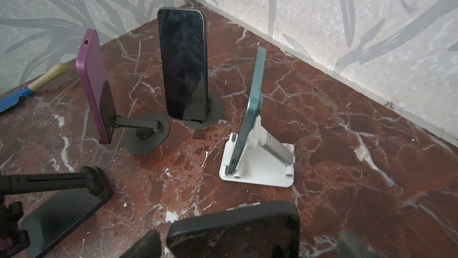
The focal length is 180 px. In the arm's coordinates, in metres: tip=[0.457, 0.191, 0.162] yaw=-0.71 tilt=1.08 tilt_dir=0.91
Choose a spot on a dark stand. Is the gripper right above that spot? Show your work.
Dark stand: pixel (57, 218)
Where the gripper would land: (249, 238)
Error right in the image ≈ -0.296 m
Error up in the image ≈ 0.042 m
Image right, in the arm's axes = (cos(yaw), sin(yaw)) = (cos(-0.71), sin(-0.71)) = (0.758, -0.652)
Image up, in the arm's axes = (-sin(yaw), cos(yaw)) = (0.652, 0.758)
Move = error right × image right + error up × image up = -0.296 × (0.758, -0.652) + 0.042 × (0.652, 0.758) = (-0.197, 0.225) m
Goal = tip + move = (0.457, 0.191) + (-0.197, 0.225) = (0.260, 0.416) m
Length of the move = √((-0.197)² + 0.225²) = 0.299 m
Lined up (within 0.02 m)? 0.299 ≥ 0.02, so no
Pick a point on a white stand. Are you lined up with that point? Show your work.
White stand: pixel (261, 168)
Where the gripper would land: (249, 238)
Error right in the image ≈ 0.006 m
Error up in the image ≈ 0.102 m
Image right, in the arm's axes = (cos(yaw), sin(yaw)) = (cos(-0.71), sin(-0.71)) = (0.758, -0.652)
Image up, in the arm's axes = (-sin(yaw), cos(yaw)) = (0.652, 0.758)
Move = error right × image right + error up × image up = 0.006 × (0.758, -0.652) + 0.102 × (0.652, 0.758) = (0.071, 0.073) m
Goal = tip + move = (0.457, 0.191) + (0.071, 0.073) = (0.528, 0.264) m
Length of the move = √(0.071² + 0.073²) = 0.102 m
Lined up (within 0.02 m)? 0.102 ≥ 0.02, so no
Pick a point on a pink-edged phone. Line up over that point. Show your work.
Pink-edged phone: pixel (88, 60)
Where the gripper would land: (249, 238)
Error right in the image ≈ -0.180 m
Error up in the image ≈ 0.164 m
Image right, in the arm's axes = (cos(yaw), sin(yaw)) = (cos(-0.71), sin(-0.71)) = (0.758, -0.652)
Image up, in the arm's axes = (-sin(yaw), cos(yaw)) = (0.652, 0.758)
Move = error right × image right + error up × image up = -0.180 × (0.758, -0.652) + 0.164 × (0.652, 0.758) = (-0.030, 0.242) m
Goal = tip + move = (0.457, 0.191) + (-0.030, 0.242) = (0.427, 0.433) m
Length of the move = √((-0.030)² + 0.242²) = 0.244 m
Lined up before moving (within 0.02 m)? 0.244 ≥ 0.02, so no
